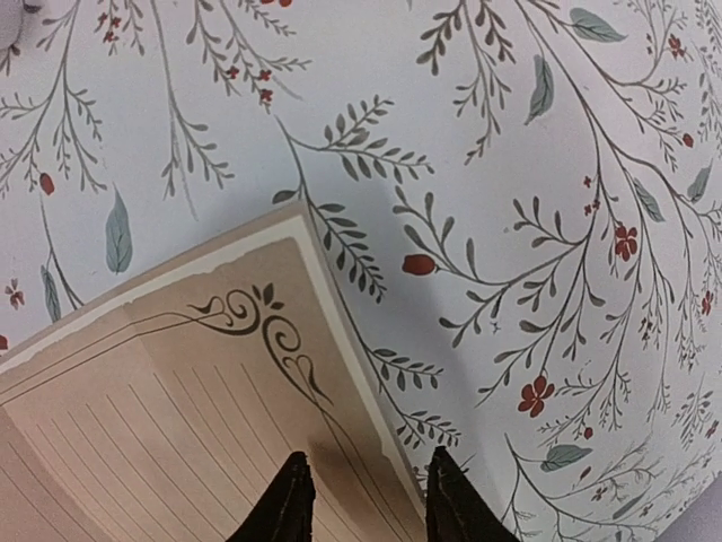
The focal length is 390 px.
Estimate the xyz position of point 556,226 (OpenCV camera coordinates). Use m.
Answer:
(0.071, -0.015, 0.129)

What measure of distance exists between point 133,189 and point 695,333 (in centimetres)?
27.2

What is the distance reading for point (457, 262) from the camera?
0.126 m

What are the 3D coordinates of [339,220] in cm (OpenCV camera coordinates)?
(-0.7, -1.5, 11.7)

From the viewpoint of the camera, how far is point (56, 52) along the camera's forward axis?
8.9 centimetres

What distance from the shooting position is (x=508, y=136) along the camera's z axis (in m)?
0.119

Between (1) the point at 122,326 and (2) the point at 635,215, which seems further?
(2) the point at 635,215

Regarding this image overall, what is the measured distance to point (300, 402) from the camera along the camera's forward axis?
128 millimetres

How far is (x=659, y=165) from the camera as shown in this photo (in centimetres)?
13.2

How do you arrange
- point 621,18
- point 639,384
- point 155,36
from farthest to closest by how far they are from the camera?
1. point 639,384
2. point 621,18
3. point 155,36

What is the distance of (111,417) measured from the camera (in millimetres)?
118

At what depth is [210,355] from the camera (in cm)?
11.9

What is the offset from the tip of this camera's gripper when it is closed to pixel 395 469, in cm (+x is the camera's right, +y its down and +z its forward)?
(1.2, 2.8, 4.7)

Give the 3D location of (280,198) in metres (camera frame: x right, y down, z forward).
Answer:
(-0.025, -0.021, 0.113)

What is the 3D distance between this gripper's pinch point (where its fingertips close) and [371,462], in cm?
5.1

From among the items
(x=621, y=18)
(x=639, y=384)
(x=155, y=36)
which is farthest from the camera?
(x=639, y=384)

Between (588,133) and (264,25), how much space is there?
0.397 feet

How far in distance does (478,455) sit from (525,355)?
4.9cm

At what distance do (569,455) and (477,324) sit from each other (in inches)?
3.91

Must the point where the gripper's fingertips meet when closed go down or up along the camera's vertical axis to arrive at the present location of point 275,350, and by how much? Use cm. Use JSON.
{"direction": "up", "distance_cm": 2.5}

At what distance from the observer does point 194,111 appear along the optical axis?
103 millimetres

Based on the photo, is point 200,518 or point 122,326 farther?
point 200,518

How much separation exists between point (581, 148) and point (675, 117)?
0.224 feet

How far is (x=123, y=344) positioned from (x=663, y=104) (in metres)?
0.242

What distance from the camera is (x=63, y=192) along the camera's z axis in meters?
0.100

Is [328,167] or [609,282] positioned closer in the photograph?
[328,167]

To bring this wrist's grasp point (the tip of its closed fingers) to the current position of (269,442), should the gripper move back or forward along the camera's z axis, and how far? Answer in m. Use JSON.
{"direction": "forward", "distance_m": 0.036}
